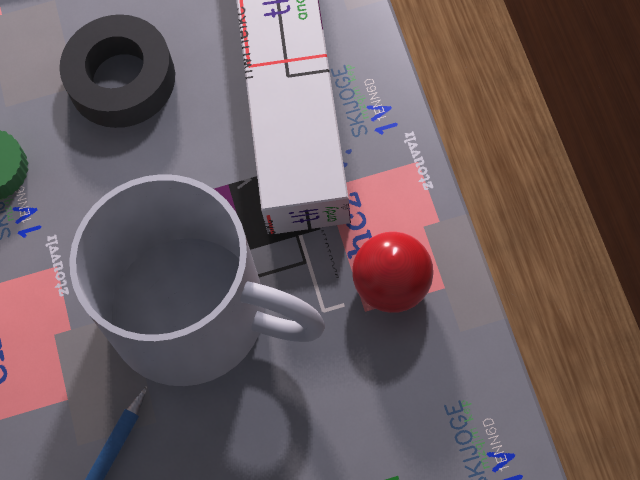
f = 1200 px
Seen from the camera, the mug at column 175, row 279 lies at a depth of six hundred twelve millimetres.
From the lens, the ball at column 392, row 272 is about five hundred seventy millimetres away.
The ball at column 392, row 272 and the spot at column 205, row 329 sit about ninety-seven millimetres from each other.
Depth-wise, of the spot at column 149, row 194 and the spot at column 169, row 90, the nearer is the spot at column 149, row 194.
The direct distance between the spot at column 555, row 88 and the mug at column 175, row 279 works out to one thousand sixty-one millimetres.
